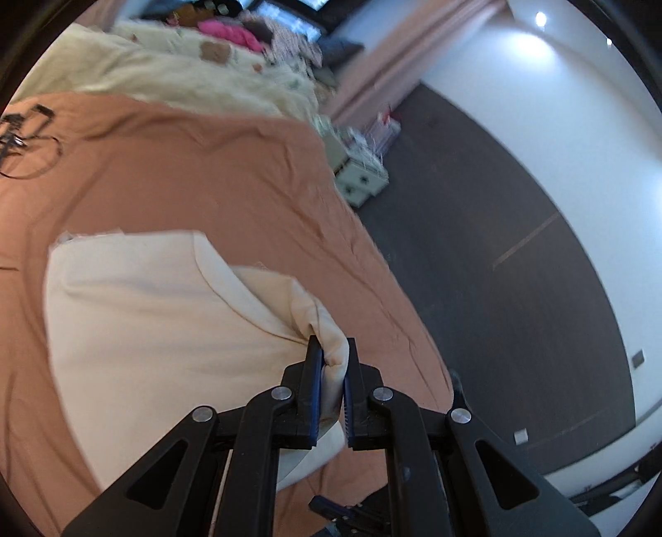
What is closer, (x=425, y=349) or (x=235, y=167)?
(x=235, y=167)

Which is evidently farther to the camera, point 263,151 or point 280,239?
point 263,151

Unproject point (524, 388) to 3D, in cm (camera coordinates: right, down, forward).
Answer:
(116.1, 64.9, 109.9)

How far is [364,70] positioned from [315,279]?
146.9 centimetres

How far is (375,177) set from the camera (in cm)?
157.7

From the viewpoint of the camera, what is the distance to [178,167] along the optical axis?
0.49 meters

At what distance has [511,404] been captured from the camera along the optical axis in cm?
114.6

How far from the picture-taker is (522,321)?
1137 millimetres

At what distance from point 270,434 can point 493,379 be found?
1.66 m

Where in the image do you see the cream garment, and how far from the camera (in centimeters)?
[157, 331], 23.1 centimeters

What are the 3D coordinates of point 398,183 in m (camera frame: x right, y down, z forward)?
(0.477, -0.680, 1.659)

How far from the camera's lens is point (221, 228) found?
1.598 feet

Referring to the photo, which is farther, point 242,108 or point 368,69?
point 368,69

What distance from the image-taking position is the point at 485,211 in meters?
1.27

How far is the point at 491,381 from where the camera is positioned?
1.25 metres

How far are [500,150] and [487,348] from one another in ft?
3.98

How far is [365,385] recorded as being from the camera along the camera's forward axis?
0.08 meters

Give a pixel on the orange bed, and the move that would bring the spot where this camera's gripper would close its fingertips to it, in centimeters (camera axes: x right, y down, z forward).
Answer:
(215, 174), offset (-28.7, -30.2, 42.8)

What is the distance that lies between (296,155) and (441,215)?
1095 mm
